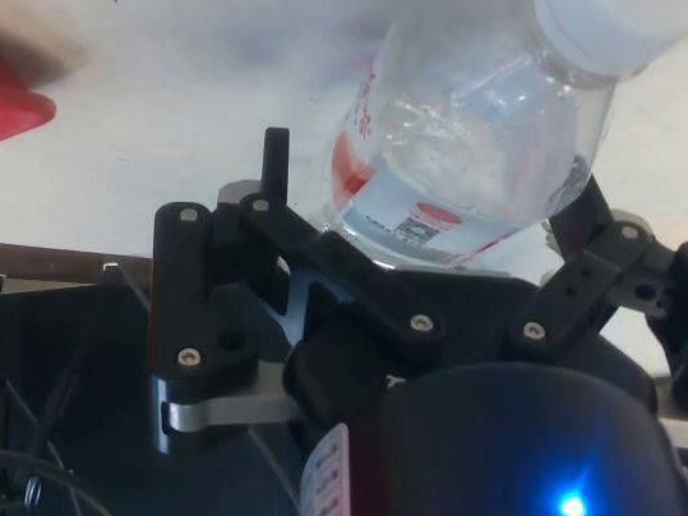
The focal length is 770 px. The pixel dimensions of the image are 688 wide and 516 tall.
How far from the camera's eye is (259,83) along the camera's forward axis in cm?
27.4

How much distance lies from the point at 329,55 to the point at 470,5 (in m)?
0.052

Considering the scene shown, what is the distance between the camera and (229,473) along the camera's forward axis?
58.05 inches

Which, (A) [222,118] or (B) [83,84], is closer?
(B) [83,84]

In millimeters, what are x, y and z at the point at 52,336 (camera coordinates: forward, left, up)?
(1671, 627, -169)

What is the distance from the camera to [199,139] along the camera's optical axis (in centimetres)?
34.4

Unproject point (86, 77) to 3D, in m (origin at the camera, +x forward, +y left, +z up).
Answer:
(0.264, 0.088, 0.061)

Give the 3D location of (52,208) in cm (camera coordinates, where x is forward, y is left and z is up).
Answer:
(48.9, 18.3, 3.1)

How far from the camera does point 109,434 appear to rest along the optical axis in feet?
5.265

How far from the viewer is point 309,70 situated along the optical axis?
262 mm

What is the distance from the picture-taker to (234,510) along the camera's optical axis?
4.808 feet

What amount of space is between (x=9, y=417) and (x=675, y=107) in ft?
3.397

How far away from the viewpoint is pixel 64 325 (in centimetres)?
165.9

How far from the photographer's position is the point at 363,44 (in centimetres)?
24.1

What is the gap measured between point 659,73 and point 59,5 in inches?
7.86

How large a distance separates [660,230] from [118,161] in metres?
0.434

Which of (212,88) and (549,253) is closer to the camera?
(212,88)

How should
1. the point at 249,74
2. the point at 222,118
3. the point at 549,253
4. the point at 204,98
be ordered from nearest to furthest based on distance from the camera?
1. the point at 249,74
2. the point at 204,98
3. the point at 222,118
4. the point at 549,253

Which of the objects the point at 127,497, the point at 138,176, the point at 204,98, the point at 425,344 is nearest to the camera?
the point at 425,344

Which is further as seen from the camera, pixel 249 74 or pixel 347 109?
pixel 347 109

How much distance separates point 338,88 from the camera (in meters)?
0.282

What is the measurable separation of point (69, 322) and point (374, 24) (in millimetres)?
1556

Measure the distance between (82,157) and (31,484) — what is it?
2.550 feet
